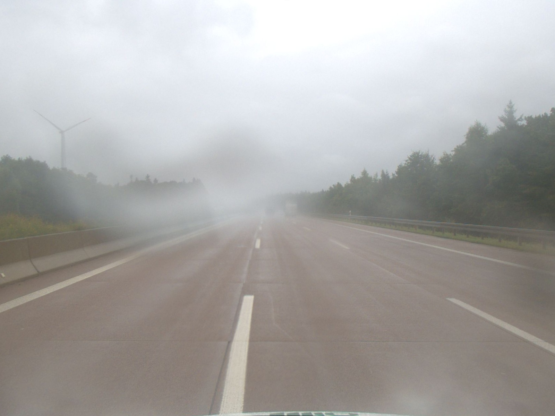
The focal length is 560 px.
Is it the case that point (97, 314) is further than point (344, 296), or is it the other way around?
point (344, 296)

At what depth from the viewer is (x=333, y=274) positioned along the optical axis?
41.9ft

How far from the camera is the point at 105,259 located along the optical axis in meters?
16.3

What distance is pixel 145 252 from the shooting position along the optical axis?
18.4 m

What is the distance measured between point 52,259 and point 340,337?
29.0 feet

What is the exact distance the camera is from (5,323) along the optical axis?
724cm

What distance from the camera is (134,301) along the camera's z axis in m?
9.24

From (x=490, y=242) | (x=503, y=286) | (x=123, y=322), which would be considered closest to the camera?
(x=123, y=322)

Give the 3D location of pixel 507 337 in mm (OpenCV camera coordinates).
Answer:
(2816, 1516, 6827)

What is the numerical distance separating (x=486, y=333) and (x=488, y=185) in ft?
205

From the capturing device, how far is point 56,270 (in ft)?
42.1

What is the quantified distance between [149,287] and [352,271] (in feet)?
16.4

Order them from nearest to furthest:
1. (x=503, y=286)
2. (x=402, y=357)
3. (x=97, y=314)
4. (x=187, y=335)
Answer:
(x=402, y=357)
(x=187, y=335)
(x=97, y=314)
(x=503, y=286)

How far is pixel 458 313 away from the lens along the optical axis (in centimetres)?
819

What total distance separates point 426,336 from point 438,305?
2.17 metres

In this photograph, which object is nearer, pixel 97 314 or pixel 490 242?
pixel 97 314

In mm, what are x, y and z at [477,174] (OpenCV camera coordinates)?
(22636, -3578, 62966)

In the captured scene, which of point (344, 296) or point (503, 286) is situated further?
point (503, 286)

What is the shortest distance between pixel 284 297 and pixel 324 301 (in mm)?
760

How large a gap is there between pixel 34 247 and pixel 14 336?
20.9 feet

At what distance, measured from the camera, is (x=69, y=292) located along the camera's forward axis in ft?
32.5

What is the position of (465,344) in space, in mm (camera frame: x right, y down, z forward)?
(2133, 1476, 6328)

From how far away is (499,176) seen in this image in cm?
5633
